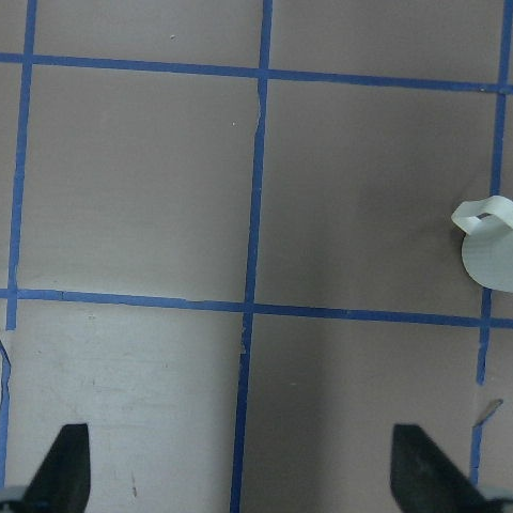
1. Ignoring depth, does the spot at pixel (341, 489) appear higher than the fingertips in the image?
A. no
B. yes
A
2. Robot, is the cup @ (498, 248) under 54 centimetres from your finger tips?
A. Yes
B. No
A
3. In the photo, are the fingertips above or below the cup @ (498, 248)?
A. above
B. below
B
